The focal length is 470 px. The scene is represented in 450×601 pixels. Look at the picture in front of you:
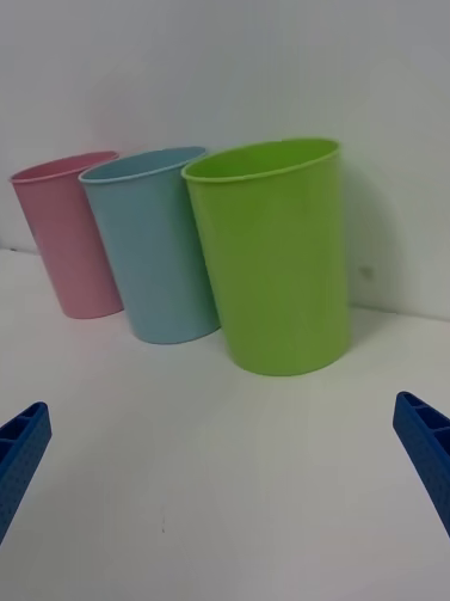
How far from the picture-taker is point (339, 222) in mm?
463

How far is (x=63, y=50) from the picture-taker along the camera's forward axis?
705 millimetres

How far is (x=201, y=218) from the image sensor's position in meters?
0.470

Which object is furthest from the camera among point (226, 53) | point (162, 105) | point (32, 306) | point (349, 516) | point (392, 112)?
point (32, 306)

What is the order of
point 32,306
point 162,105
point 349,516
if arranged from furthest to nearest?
point 32,306, point 162,105, point 349,516

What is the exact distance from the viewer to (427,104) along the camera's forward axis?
0.451 m

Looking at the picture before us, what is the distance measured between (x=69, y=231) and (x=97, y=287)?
9.4 centimetres

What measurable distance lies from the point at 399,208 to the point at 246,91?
229mm

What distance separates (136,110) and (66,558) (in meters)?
0.562

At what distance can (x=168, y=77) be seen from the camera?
61.2cm

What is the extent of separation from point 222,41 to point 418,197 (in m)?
0.293

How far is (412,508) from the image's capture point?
1.146ft

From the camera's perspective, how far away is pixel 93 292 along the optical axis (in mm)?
692

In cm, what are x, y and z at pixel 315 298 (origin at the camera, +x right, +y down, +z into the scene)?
(9.1, -0.3, 47.3)

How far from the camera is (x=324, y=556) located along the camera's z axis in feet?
1.085

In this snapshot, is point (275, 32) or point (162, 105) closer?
point (275, 32)

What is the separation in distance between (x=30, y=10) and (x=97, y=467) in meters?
0.696

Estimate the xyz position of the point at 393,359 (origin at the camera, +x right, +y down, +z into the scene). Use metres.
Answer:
(0.180, 0.062, 0.507)

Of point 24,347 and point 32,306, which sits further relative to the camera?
point 32,306

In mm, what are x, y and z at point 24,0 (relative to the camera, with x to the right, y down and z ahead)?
(-316, -473, 706)

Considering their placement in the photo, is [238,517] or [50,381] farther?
[50,381]

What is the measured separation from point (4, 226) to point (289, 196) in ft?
2.841

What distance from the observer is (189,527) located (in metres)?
0.372
